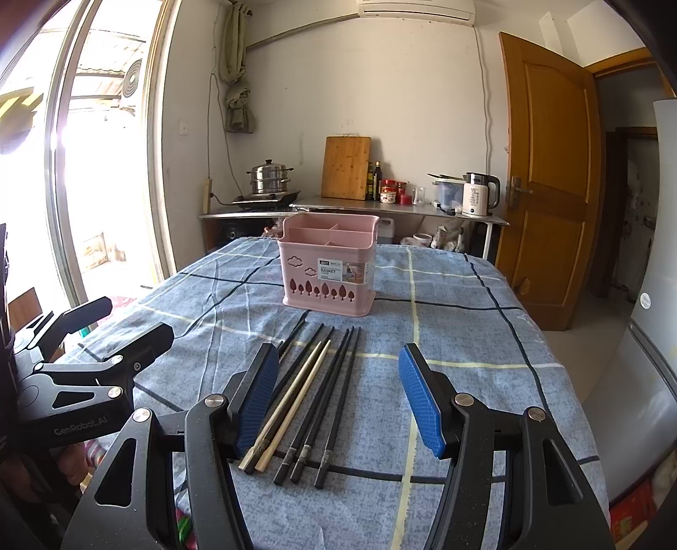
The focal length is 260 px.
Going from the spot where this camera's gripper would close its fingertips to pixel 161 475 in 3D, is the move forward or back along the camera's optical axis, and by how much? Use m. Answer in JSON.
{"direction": "back", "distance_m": 0.081}

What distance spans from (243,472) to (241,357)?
0.518ft

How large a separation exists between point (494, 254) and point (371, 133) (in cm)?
109.9

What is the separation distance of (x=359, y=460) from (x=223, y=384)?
0.556ft

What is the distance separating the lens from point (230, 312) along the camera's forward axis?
390mm

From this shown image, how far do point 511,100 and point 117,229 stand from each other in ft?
12.797

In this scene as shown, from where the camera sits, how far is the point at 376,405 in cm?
24.0

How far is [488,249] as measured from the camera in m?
1.230

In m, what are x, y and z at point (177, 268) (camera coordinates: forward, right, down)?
(1.370, -0.970, -0.096)

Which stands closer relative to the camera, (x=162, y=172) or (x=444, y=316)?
(x=444, y=316)

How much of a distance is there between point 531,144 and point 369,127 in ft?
3.421

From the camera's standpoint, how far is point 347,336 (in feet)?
1.139

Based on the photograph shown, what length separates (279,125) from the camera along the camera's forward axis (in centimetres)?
160.4

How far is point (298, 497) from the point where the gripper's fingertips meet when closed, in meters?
0.133

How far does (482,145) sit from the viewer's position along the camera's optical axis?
135.7 centimetres

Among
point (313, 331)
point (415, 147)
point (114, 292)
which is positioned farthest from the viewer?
point (114, 292)

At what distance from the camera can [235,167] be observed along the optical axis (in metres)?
1.701

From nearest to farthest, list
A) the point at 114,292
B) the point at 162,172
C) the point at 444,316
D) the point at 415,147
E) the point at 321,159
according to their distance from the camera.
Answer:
the point at 444,316 < the point at 162,172 < the point at 415,147 < the point at 321,159 < the point at 114,292

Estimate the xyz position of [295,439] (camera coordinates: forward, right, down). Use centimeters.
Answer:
(20.0, -3.7, 13.8)

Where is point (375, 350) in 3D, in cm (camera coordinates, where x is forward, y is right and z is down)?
(31.8, 4.9, 8.3)

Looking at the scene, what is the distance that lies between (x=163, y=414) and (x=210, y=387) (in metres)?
0.066

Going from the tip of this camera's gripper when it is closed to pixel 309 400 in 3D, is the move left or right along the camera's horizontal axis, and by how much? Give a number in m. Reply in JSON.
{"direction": "left", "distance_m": 0.029}

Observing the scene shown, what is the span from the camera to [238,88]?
1.399 metres

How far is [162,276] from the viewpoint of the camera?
1350mm

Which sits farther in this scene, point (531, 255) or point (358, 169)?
point (358, 169)

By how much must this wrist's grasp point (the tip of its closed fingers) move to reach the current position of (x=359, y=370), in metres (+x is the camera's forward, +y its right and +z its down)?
(0.157, 0.024, 0.063)
